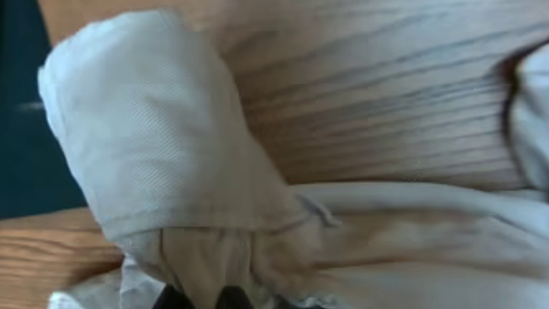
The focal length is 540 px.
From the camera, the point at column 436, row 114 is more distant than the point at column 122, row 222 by 0.178 m.
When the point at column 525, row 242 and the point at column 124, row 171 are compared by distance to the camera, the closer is the point at column 124, row 171.
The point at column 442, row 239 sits 0.288 m from the camera.
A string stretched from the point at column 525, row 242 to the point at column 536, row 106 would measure 0.069 m.
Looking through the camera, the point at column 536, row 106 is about 0.283 m away.
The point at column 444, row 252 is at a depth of 0.285 m.
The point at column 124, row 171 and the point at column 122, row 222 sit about 0.012 m from each other.
